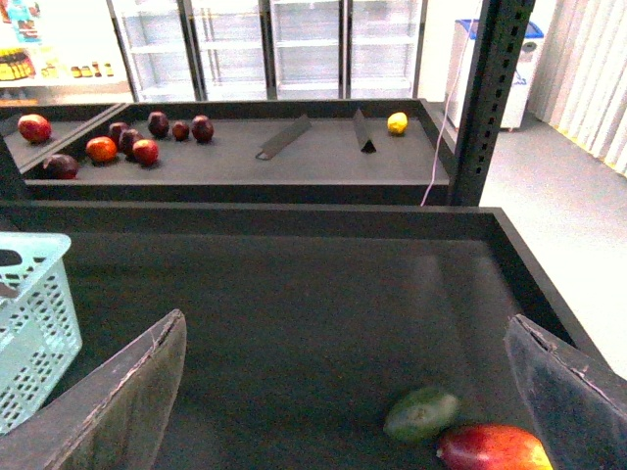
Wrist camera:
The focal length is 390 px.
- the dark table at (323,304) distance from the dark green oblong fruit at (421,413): 26.6 centimetres
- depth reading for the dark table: 68.2 centimetres
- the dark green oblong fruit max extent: 9.0 centimetres
